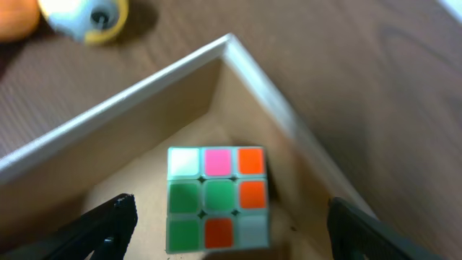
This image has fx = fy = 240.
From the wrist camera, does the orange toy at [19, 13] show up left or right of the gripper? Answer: left
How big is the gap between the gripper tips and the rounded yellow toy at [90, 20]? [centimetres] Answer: around 16.4 centimetres
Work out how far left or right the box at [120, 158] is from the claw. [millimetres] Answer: 73 millimetres to the left
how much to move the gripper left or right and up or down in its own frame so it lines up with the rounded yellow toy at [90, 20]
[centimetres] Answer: 9.9 centimetres to the left and 7.3 centimetres up
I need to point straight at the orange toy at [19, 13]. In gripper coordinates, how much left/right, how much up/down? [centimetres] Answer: 14.7 centimetres to the left and 7.7 centimetres up
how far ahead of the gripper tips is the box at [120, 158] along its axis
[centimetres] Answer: around 6.3 centimetres
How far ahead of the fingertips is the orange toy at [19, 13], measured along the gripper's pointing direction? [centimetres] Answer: around 10.9 centimetres
